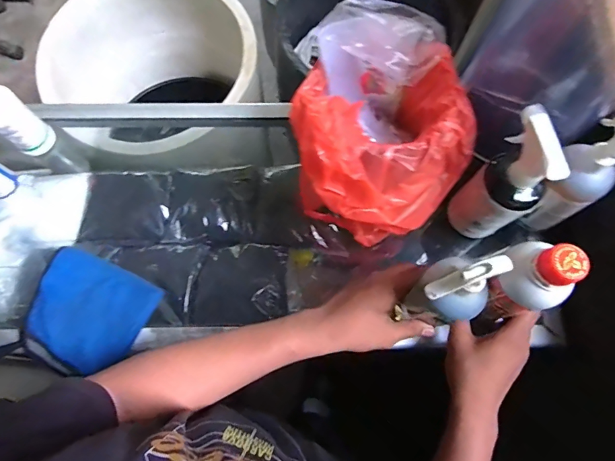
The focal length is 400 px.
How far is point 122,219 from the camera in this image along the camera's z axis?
764mm

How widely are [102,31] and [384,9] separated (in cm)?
89.5

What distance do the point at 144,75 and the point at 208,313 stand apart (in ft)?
2.692

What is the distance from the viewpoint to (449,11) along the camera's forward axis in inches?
36.29

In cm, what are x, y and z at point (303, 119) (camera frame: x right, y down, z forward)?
(-0.4, -12.3, 44.2)

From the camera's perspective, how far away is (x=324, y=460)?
46.1 cm

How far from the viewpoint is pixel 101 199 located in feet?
2.513

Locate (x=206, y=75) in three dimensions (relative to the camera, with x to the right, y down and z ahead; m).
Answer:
(-0.332, -0.512, 1.319)

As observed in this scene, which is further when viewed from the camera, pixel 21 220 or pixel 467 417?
pixel 21 220

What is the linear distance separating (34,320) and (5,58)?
1.912m

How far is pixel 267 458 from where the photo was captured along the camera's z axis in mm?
359

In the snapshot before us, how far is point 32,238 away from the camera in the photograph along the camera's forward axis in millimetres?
763

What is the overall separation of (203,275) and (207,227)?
0.094 metres

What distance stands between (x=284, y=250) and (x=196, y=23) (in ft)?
2.670

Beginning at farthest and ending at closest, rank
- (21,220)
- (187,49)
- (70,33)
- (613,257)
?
(187,49) > (70,33) > (21,220) > (613,257)

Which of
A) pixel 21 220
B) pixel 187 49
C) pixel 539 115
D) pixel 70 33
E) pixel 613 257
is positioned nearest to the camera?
pixel 539 115

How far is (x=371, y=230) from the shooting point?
0.529 m

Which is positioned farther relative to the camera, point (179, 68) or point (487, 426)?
point (179, 68)

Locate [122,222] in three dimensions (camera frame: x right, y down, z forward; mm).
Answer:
(-354, -16, 764)

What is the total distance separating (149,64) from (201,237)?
68.7 cm

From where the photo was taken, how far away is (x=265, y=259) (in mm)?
744

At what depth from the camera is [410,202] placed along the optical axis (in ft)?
1.551

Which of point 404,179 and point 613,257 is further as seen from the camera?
point 613,257
